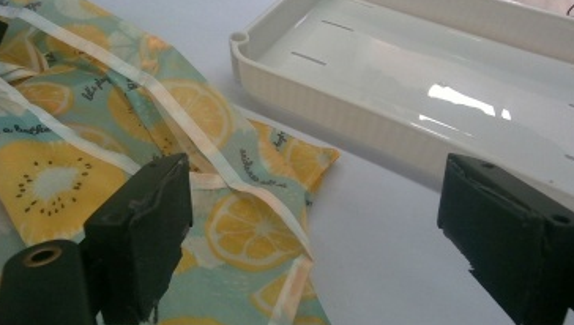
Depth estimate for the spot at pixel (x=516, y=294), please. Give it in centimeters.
7 cm.
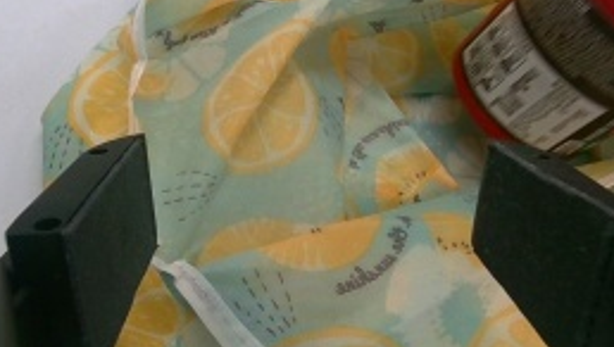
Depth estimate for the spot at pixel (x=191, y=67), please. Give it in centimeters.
15 cm.
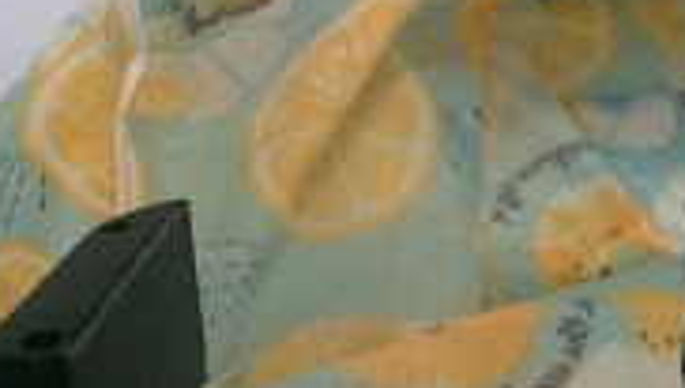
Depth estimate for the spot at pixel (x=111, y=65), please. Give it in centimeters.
17 cm.
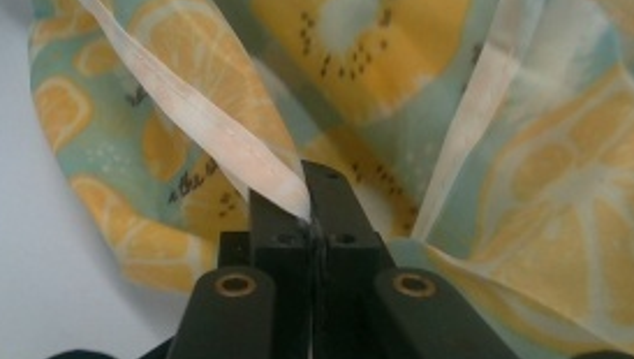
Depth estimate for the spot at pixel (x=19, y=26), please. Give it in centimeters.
23 cm.
